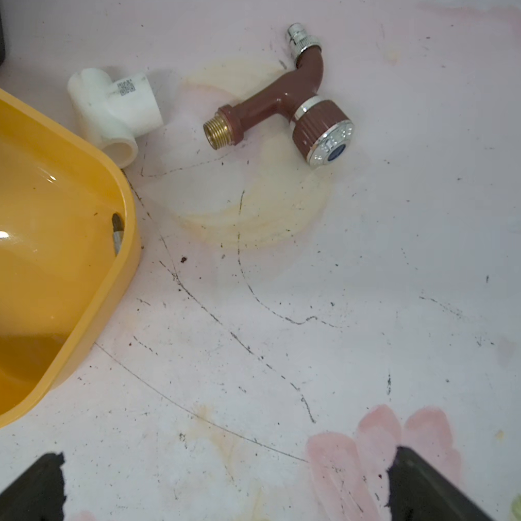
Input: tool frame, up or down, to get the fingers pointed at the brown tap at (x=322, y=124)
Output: up
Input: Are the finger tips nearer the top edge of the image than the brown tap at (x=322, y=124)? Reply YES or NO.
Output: NO
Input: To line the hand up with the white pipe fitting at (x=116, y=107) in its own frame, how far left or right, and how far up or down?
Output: left by 0.077 m, up by 0.075 m
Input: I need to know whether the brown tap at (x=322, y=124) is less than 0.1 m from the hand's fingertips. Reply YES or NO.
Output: NO
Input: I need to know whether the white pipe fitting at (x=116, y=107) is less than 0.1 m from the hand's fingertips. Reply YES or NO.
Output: NO
